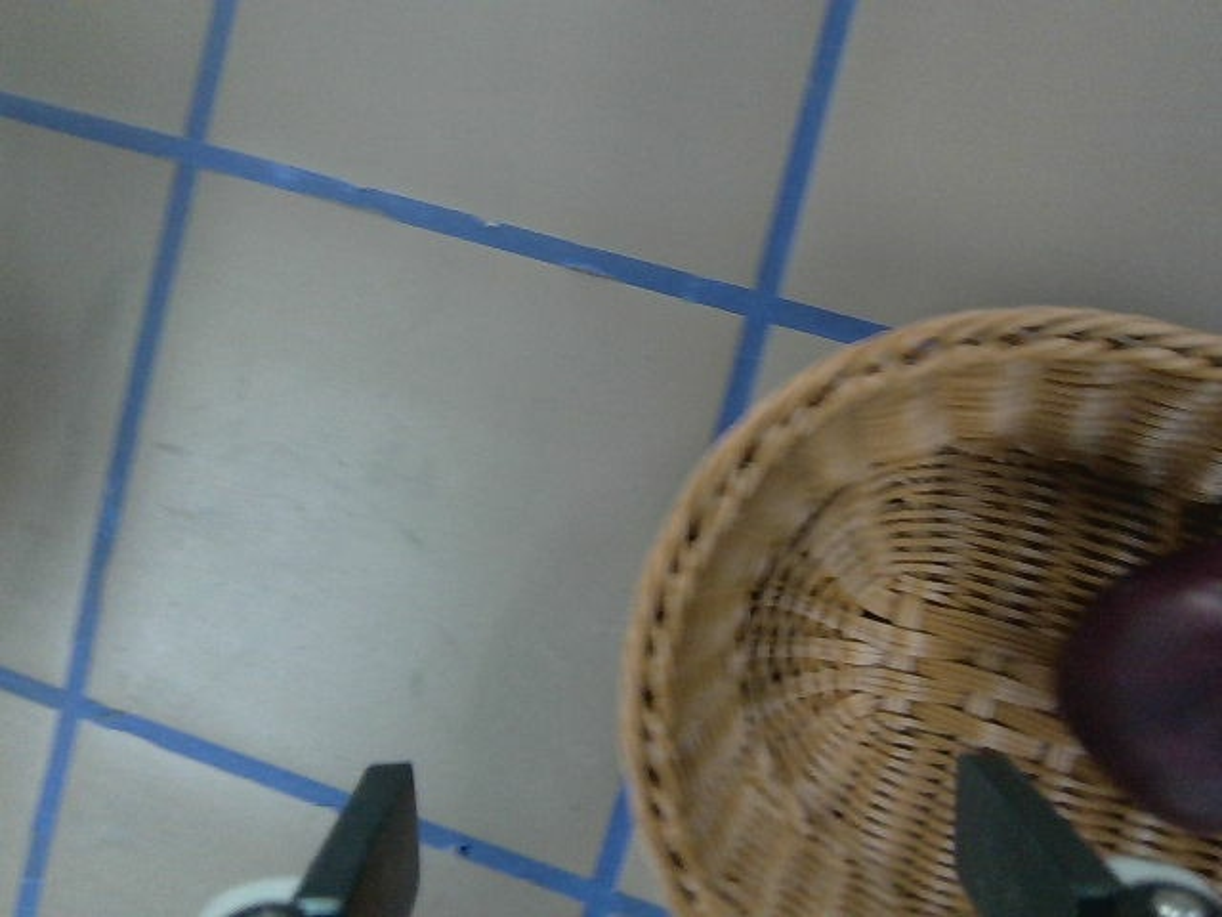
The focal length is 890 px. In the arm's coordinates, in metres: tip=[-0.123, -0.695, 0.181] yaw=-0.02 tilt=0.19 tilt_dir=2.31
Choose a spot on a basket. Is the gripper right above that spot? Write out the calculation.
Basket: at (881, 558)
Where the gripper would land: (706, 639)
Error right in the image ≈ 0.062 m
Error up in the image ≈ 0.025 m
Image right, in the arm's axes = (cos(yaw), sin(yaw)) = (cos(-0.02), sin(-0.02)) = (1.000, -0.020)
Image up, in the arm's axes = (-sin(yaw), cos(yaw)) = (0.020, 1.000)
Move = error right × image right + error up × image up = 0.062 × (1.000, -0.020) + 0.025 × (0.020, 1.000) = (0.062, 0.024) m
New position = tip + move = (-0.123, -0.695) + (0.062, 0.024) = (-0.061, -0.671) m
Length of the move = √(0.062² + 0.024²) = 0.066 m
Lined up (within 0.02 m)? 0.066 ≥ 0.02, so no
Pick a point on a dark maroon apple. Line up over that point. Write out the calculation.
Dark maroon apple: at (1142, 658)
Where the gripper would land: (706, 639)
Error right in the image ≈ 0.134 m
Error up in the image ≈ -0.003 m
Image right, in the arm's axes = (cos(yaw), sin(yaw)) = (cos(-0.02), sin(-0.02)) = (1.000, -0.020)
Image up, in the arm's axes = (-sin(yaw), cos(yaw)) = (0.020, 1.000)
Move = error right × image right + error up × image up = 0.134 × (1.000, -0.020) + (-0.003) × (0.020, 1.000) = (0.134, -0.006) m
New position = tip + move = (-0.123, -0.695) + (0.134, -0.006) = (0.011, -0.701) m
Length of the move = √(0.134² + (-0.006)²) = 0.134 m
Lined up to begin with (within 0.02 m)? 0.134 ≥ 0.02, so no
